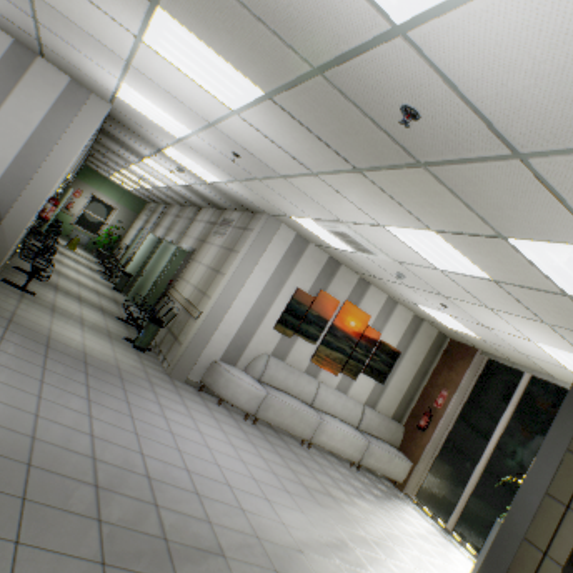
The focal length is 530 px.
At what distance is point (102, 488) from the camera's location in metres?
4.41

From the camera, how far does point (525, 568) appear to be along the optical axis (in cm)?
496

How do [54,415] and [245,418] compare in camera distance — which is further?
[245,418]

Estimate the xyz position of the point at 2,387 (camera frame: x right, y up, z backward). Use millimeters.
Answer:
(-2523, -916, -5384)

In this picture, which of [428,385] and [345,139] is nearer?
[345,139]

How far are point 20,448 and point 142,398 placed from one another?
3.00 m

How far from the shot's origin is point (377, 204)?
5357 mm

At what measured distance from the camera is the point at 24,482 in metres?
3.96

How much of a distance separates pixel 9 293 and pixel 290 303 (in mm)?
4479

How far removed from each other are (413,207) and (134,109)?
4.85 m

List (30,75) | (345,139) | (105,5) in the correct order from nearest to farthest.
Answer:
(345,139) < (105,5) < (30,75)

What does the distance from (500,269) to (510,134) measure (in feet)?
8.18

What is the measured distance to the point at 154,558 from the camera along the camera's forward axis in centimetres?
379

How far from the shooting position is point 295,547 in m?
5.17

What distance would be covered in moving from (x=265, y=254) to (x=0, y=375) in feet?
16.5

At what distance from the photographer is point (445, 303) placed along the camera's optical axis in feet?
26.9

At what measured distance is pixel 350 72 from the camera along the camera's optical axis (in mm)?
3191

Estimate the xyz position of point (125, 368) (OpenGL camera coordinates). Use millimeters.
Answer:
(-2303, -1223, -8472)

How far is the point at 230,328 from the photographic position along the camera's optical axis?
9831 mm

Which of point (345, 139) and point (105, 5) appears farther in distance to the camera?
point (105, 5)

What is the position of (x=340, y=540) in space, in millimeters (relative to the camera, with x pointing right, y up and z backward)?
(645, -2839, -5970)

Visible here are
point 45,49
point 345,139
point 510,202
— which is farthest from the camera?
point 45,49

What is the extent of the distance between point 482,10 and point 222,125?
4.27 m
